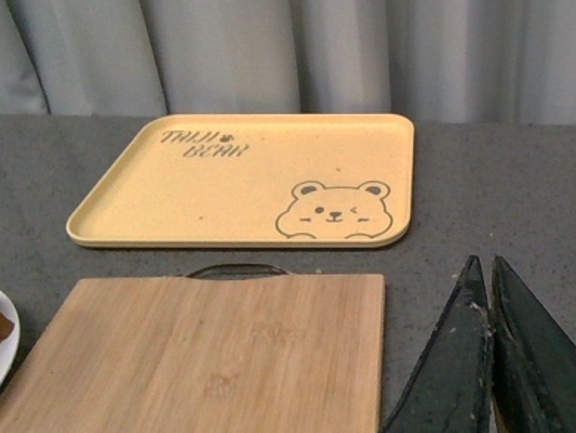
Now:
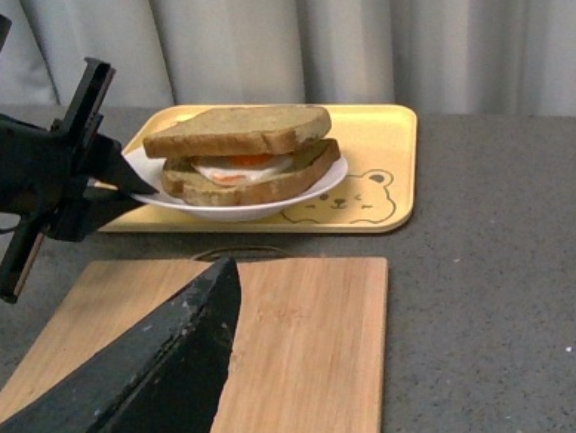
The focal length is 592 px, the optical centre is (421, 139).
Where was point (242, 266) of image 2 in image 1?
[236, 283]
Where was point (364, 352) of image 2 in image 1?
[361, 374]
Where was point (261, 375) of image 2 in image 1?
[254, 400]
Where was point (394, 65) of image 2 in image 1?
[391, 73]
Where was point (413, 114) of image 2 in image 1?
[410, 124]
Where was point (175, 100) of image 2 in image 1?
[168, 109]
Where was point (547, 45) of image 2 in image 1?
[545, 53]
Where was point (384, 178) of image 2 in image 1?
[380, 190]
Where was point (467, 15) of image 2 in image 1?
[464, 23]
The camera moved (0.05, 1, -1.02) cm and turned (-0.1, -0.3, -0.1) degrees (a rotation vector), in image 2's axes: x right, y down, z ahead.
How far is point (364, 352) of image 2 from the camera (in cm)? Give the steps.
Match in image 1: (361, 374)
Lens distortion: small
Corrected for the turn = (361, 374) rotated by (0.1, 0.3, 0.1) degrees = (364, 373)
Parallax in y = 373 - 352 = 21 px
Pixels from centre = 373 - 139 = 234 px
Depth = (focal length · move down - pixels from centre · move ahead) / parallax = (592 · 1 - 234 · (-1.02)) / 21 = (592 - (-238.68)) / 21 = 830.68 / 21 = 39.6 cm
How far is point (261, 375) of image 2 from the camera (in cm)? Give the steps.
Match in image 1: (254, 400)
Lens distortion: small
Corrected for the turn = (254, 400) rotated by (0.1, 0.3, 0.1) degrees = (257, 398)
Parallax in y = 398 - 375 = 23 px
Pixels from centre = 398 - 139 = 259 px
Depth = (focal length · move down - pixels from centre · move ahead) / parallax = (592 · 1 - 259 · (-1.02)) / 23 = (592 - (-264.18)) / 23 = 856.18 / 23 = 37.2 cm
